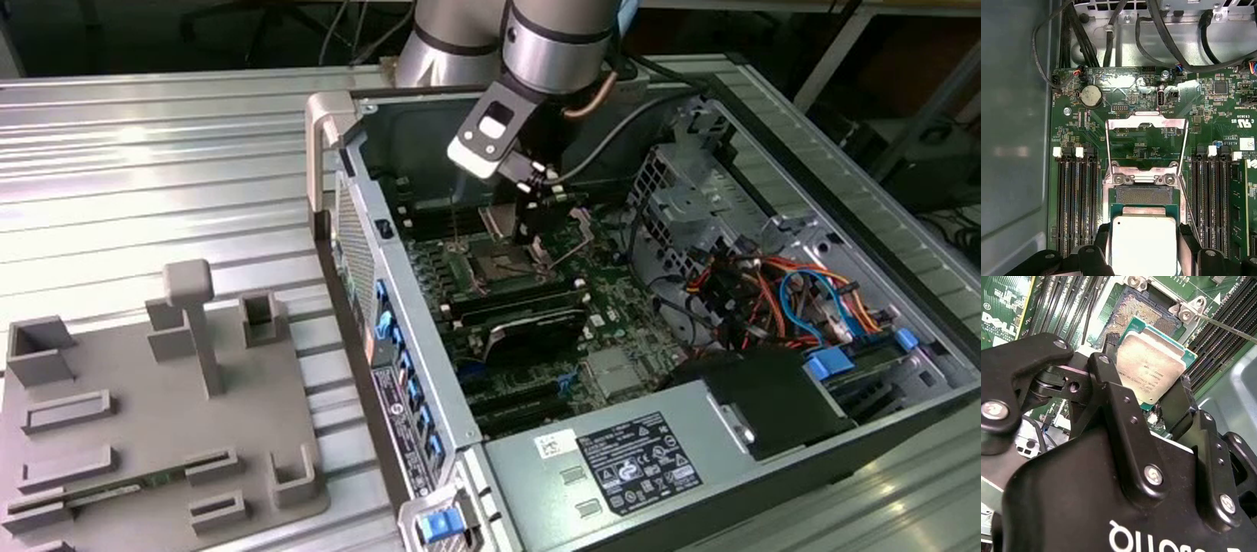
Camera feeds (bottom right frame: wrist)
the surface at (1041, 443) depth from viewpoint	23.8 centimeters.
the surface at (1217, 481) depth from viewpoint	7.9 centimeters.
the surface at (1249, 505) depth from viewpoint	10.1 centimeters.
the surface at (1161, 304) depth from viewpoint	16.9 centimeters.
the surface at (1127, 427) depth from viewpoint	7.8 centimeters.
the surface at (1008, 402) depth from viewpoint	6.7 centimeters.
